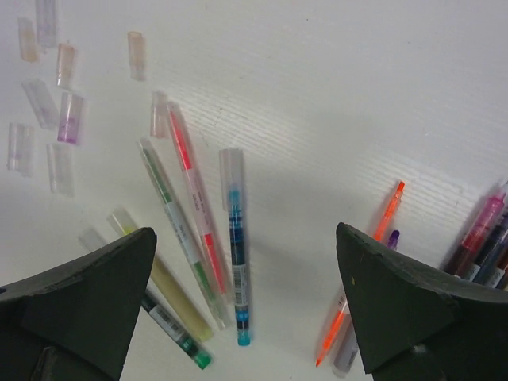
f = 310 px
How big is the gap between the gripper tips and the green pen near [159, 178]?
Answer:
11.2 cm
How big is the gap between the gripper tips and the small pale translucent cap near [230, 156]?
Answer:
8.9 cm
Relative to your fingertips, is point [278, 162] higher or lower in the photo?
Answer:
higher
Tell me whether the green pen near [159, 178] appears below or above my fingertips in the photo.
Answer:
above
